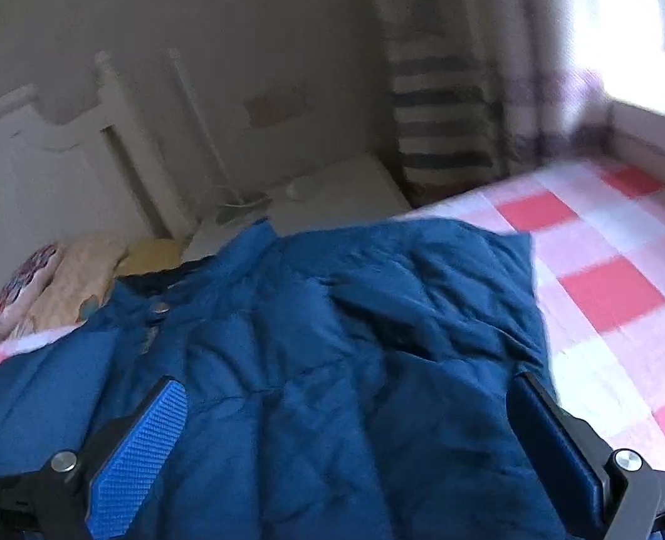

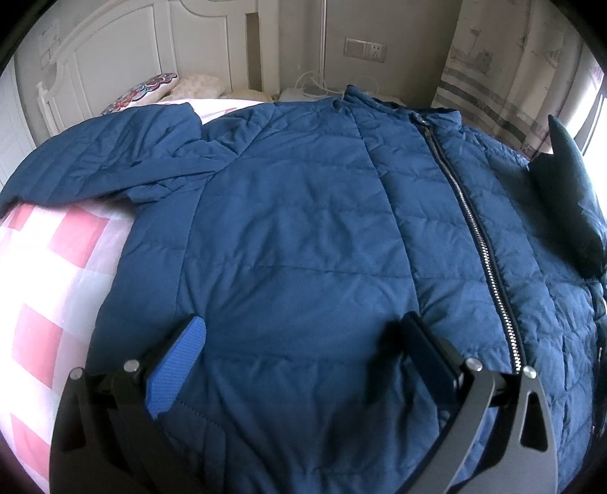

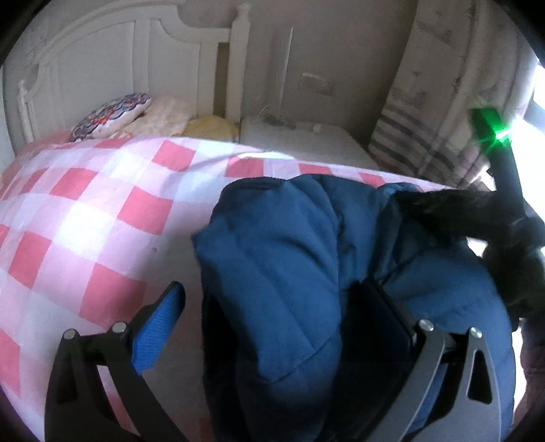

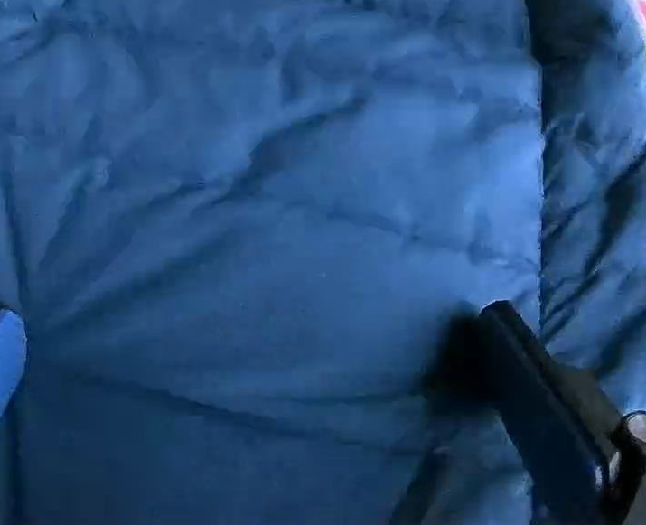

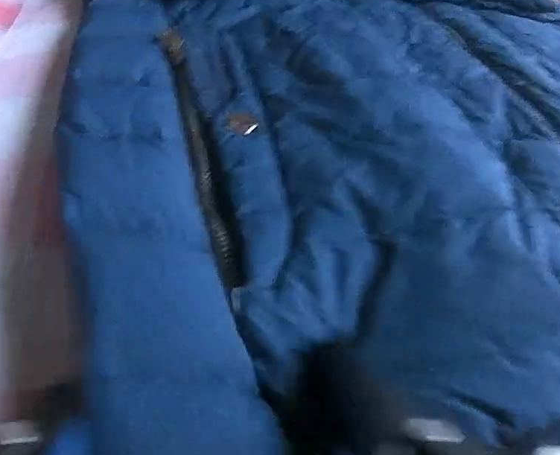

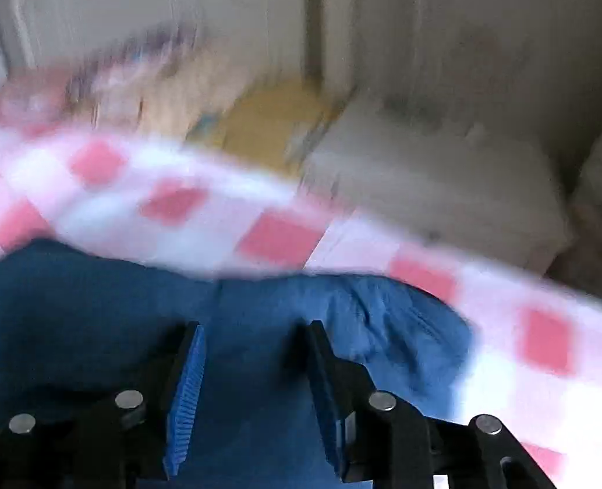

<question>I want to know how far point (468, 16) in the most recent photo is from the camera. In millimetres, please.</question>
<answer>671 millimeters.</answer>
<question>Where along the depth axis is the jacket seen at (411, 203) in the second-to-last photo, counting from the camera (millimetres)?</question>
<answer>162 millimeters.</answer>
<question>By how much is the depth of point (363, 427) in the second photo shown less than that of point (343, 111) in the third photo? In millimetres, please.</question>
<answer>866 millimeters.</answer>
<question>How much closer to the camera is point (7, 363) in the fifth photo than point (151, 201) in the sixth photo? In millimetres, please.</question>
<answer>193 millimeters.</answer>
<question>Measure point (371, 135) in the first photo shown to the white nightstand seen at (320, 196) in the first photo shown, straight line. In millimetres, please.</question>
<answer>275 millimeters.</answer>
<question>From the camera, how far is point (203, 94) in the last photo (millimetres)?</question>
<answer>731 millimeters.</answer>
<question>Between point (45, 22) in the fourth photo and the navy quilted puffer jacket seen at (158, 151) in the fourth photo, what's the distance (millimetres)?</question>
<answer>78 millimeters.</answer>
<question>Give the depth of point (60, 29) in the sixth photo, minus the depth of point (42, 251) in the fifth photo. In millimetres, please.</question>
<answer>906 millimeters.</answer>
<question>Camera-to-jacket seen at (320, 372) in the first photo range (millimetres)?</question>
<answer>192 millimeters.</answer>
